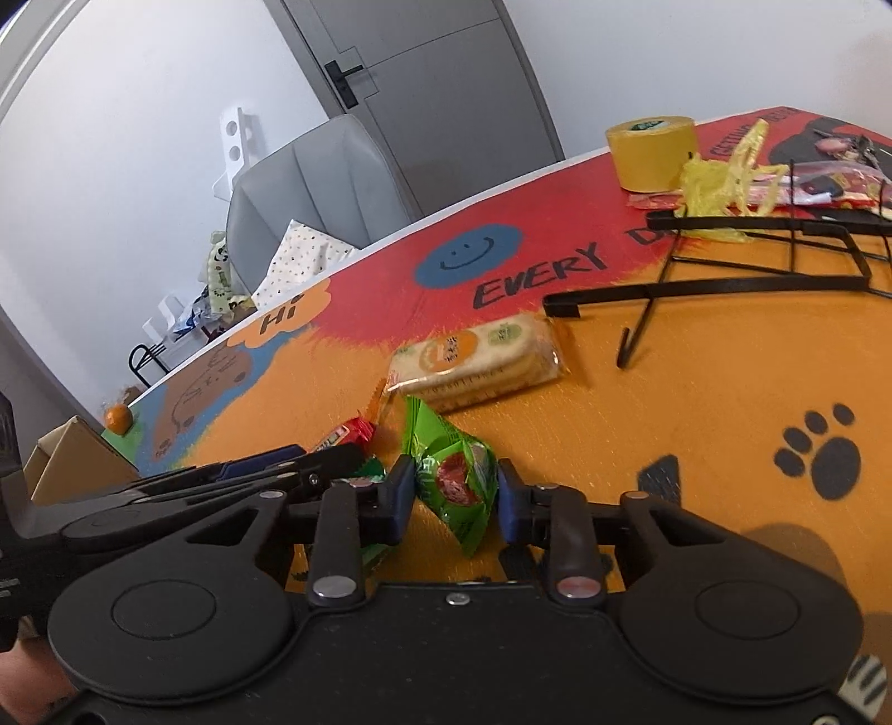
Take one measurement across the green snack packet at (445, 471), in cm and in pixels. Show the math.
Real span ~ 2.6 cm
Endpoints: (420, 491), (482, 442)
Span in pixels = sqrt((482 - 420)**2 + (491 - 442)**2) = 79 px
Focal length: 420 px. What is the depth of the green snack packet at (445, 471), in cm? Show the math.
Depth = focal length * real span / span in pixels = 420 * 2.6 / 79 = 13.8 cm
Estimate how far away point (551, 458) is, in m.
0.170
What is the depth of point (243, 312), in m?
1.602
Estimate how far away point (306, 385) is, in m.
0.293
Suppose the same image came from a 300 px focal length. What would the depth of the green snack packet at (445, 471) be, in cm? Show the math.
Depth = focal length * real span / span in pixels = 300 * 2.6 / 79 = 9.9 cm
